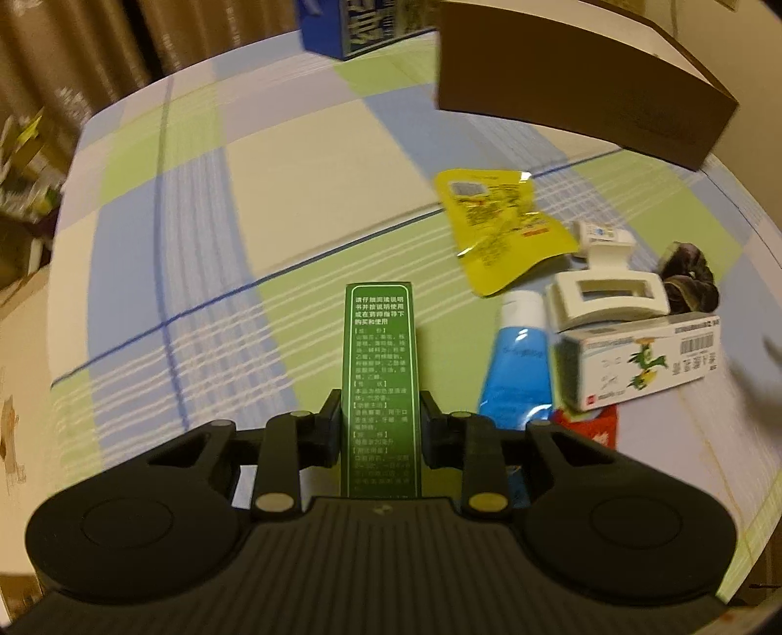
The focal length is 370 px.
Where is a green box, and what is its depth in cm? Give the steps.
Position in the image: (381, 362)
Edge pixels: (342, 390), (419, 390)
Apparent size = 419 - 342 = 77 px
Real size ≈ 2.9 cm
Distance from the camera = focal length × real size / apparent size = 370 × 2.9 / 77 = 13.9 cm
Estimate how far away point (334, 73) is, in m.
0.363
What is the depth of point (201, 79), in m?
0.385
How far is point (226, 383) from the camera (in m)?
0.201
